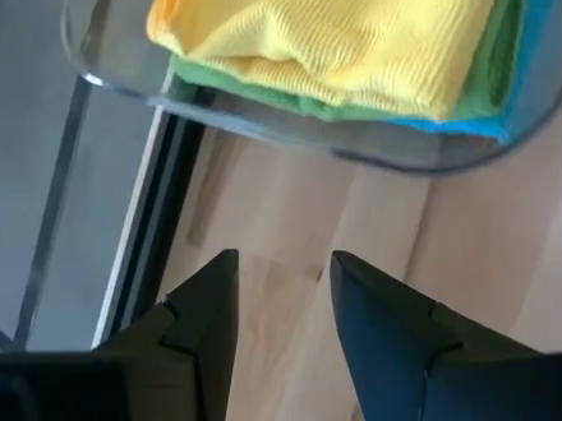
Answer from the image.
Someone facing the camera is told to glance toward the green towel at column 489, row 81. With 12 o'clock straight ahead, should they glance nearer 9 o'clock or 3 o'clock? 9 o'clock
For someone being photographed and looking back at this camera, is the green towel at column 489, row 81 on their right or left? left
